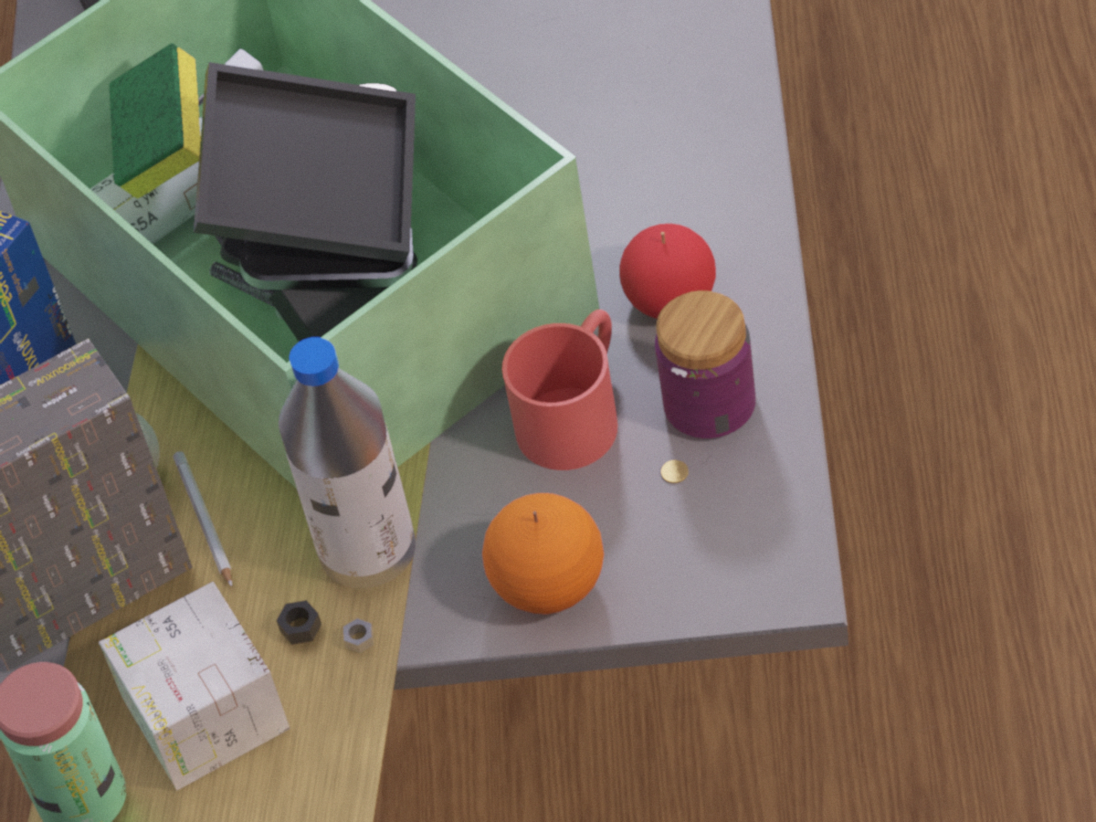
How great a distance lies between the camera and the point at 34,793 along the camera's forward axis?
192.8 centimetres

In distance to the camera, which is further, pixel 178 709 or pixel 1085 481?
pixel 1085 481

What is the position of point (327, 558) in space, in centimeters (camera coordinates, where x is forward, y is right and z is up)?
(205.0, -15.2, -10.2)

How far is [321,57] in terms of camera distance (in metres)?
2.31

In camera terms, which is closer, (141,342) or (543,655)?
(543,655)

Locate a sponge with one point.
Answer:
[154,121]

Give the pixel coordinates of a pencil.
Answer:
[203,515]

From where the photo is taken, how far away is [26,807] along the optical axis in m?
2.86

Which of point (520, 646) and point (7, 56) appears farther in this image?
point (7, 56)

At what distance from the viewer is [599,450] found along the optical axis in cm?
210.5

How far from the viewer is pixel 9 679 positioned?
189.4 cm

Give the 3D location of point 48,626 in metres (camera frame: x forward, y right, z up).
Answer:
(2.047, -0.345, -0.148)

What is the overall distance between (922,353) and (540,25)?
2.742 ft

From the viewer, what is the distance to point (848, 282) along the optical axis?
3143 millimetres

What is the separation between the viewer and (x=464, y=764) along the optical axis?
2837mm

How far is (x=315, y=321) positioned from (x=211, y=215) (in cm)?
10.5

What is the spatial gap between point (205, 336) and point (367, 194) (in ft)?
0.51

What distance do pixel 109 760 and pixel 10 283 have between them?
36.0 cm

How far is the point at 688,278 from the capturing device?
213.5 centimetres
